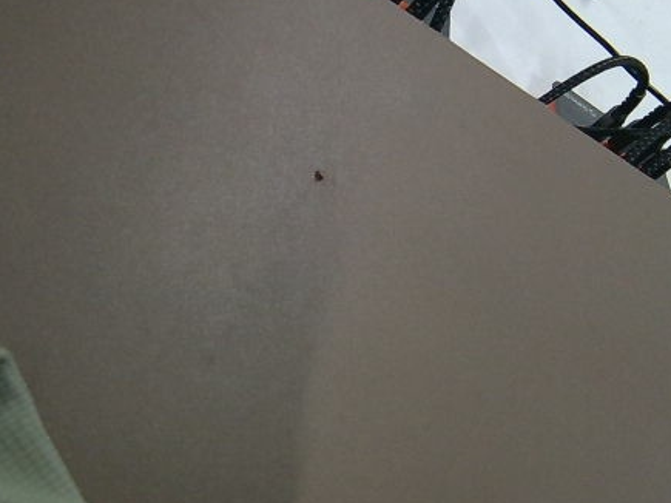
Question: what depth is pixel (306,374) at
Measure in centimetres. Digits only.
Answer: 20.5

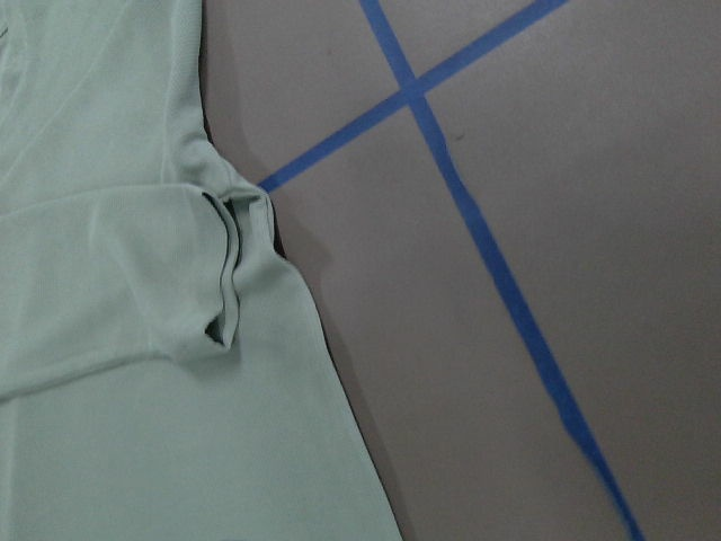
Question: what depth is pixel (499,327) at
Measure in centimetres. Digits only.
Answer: 25.5

